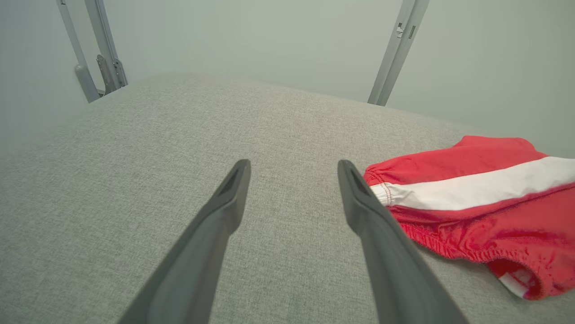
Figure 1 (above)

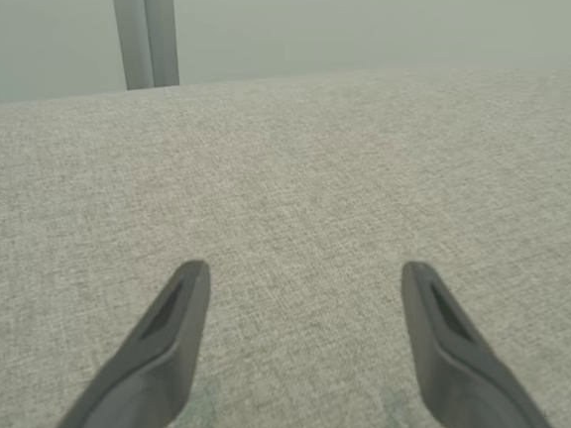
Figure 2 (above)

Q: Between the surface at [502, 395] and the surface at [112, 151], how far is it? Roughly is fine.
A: about 19 centimetres
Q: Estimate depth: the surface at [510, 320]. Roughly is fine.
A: about 14 centimetres
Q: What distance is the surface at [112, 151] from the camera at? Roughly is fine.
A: about 22 centimetres
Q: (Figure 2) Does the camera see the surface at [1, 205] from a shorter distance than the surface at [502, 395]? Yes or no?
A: no
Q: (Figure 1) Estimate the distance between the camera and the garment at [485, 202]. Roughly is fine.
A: about 21 centimetres
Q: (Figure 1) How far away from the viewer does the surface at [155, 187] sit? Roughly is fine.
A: about 22 centimetres
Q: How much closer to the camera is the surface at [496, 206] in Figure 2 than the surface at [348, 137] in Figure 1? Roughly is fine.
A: 13 centimetres
